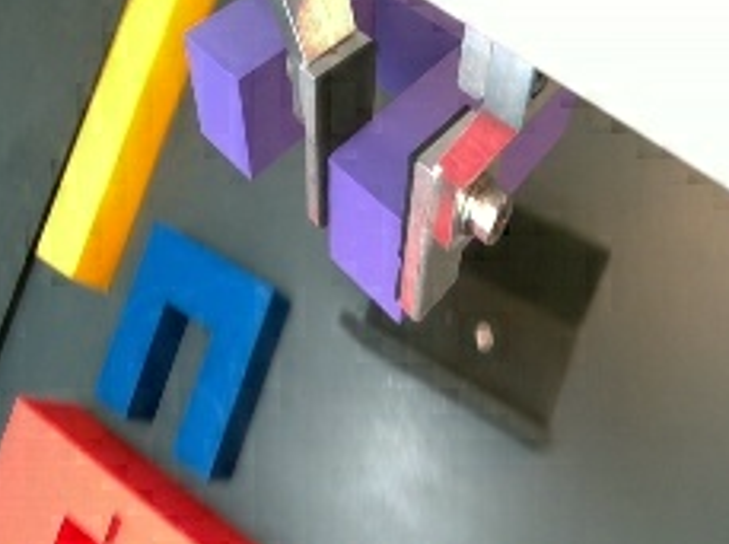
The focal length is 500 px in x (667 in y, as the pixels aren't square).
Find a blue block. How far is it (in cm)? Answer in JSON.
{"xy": [179, 281], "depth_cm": 33.1}
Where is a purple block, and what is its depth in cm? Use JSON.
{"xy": [243, 87], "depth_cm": 16.9}
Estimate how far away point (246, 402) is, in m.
0.326
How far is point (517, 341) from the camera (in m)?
0.295
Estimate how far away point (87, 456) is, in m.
0.305
